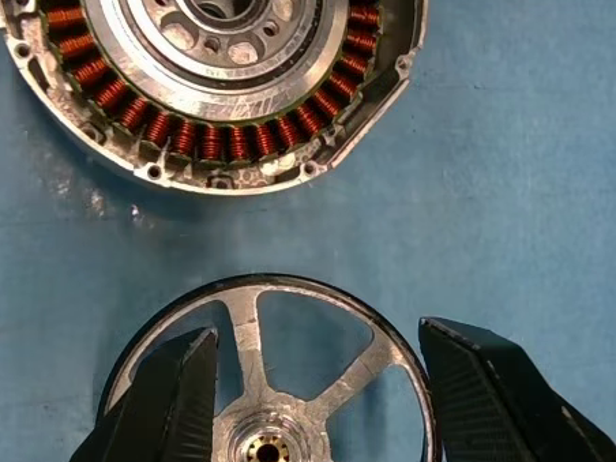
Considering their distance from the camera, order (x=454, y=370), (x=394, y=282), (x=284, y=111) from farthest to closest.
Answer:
1. (x=394, y=282)
2. (x=284, y=111)
3. (x=454, y=370)

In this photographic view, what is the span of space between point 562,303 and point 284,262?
9.6 centimetres

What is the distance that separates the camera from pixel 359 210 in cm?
15.3

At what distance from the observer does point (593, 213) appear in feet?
0.599

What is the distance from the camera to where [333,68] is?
12.6 centimetres

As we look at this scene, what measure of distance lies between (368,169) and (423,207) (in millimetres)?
20

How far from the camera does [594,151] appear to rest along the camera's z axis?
0.182 meters

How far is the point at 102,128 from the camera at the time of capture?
0.362 feet

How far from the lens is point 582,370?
183mm

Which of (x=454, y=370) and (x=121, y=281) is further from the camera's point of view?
(x=121, y=281)

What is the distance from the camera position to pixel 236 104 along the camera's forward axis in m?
0.118

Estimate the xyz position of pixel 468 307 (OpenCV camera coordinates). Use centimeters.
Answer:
(4.9, 2.4, 16.6)

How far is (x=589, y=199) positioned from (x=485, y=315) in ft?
0.176

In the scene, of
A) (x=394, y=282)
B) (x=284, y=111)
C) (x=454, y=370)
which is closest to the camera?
(x=454, y=370)

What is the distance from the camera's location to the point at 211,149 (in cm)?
11.6

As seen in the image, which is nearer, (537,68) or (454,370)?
(454,370)

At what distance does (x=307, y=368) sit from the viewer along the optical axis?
5.81 inches

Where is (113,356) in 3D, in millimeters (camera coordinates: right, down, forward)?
(-49, 32, 130)

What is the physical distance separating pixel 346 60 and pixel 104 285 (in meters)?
0.080

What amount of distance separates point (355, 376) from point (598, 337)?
0.343 feet

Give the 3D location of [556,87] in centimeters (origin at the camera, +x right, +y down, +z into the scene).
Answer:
(7.8, -4.5, 17.7)

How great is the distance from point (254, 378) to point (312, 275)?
3.8 cm
